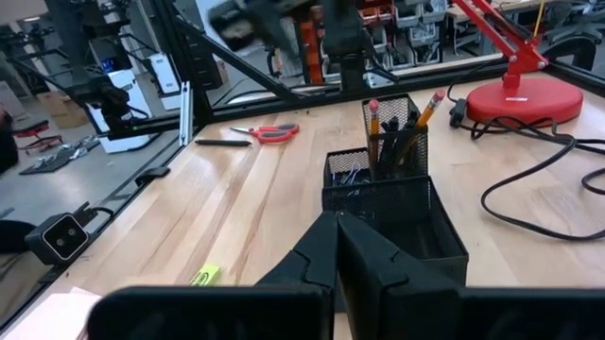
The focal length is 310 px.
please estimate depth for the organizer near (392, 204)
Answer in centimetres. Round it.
About 30 cm.

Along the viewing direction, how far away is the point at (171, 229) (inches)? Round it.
About 16 in.

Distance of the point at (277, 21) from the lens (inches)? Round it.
About 12 in.

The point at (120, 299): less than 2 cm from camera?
No.

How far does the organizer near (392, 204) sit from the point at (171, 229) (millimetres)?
About 278 mm.

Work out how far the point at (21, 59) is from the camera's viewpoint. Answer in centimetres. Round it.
About 315 cm.

